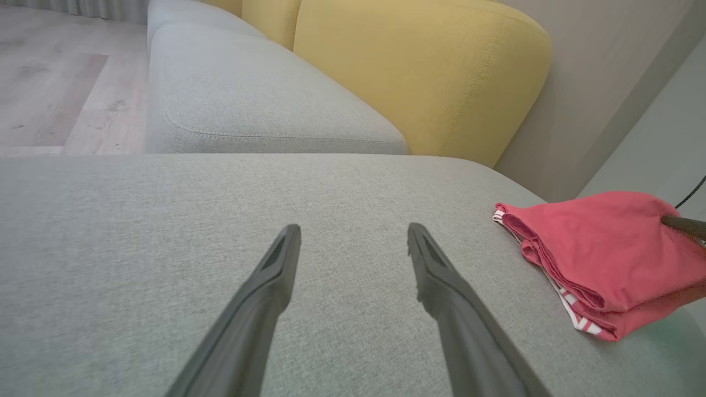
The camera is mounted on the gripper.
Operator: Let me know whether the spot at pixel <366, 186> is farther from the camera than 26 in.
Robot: no
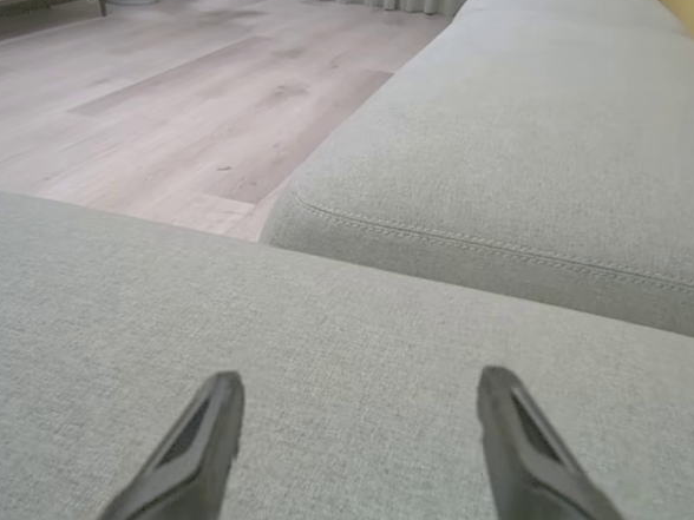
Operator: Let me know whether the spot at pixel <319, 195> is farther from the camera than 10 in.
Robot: yes
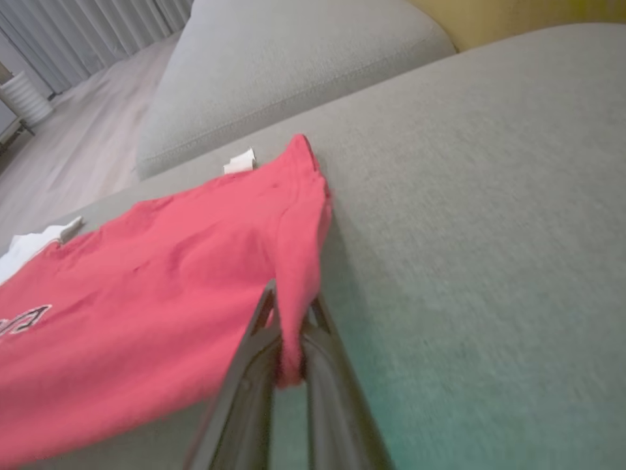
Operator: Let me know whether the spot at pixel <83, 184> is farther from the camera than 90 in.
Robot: no
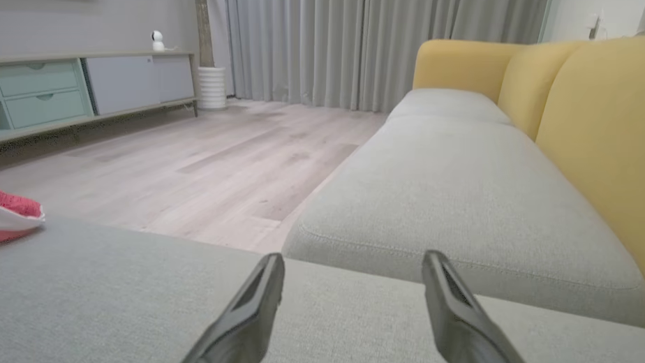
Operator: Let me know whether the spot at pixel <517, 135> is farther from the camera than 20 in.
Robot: yes
